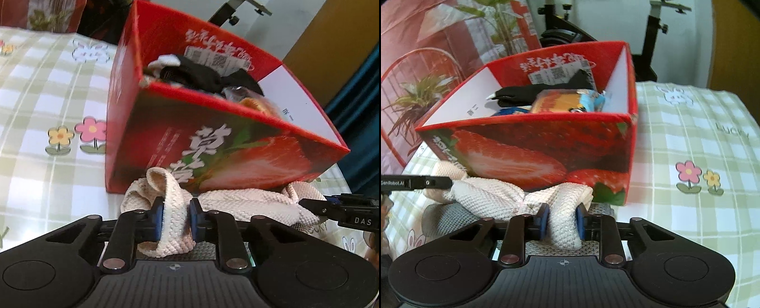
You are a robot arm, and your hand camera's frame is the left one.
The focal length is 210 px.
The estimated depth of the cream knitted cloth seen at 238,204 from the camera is 192 millimeters.
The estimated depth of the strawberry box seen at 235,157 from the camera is 179 millimeters.
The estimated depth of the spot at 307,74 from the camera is 711 millimeters.
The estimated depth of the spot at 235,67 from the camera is 361 millimeters.
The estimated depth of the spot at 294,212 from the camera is 213 millimeters.
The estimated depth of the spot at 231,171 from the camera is 200 millimeters.
